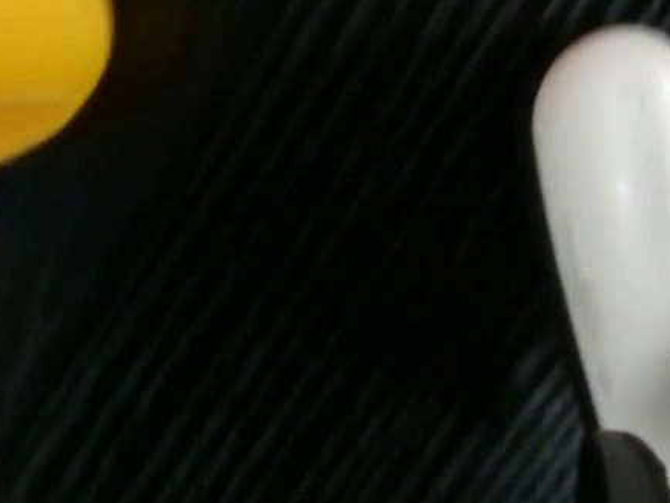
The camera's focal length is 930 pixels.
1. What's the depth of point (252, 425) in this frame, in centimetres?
The distance between the lens and point (252, 425) is 15.3cm.
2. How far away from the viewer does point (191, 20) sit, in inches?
Along the camera's viewing axis, point (191, 20) is 5.5in out.
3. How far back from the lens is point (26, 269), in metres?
From the viewpoint of this photo, point (26, 269) is 0.148m away.
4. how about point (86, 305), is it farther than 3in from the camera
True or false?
True.
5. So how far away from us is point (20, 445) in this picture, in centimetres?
From the lens, point (20, 445) is about 15.4cm away.
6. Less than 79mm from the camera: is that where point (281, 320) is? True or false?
False.
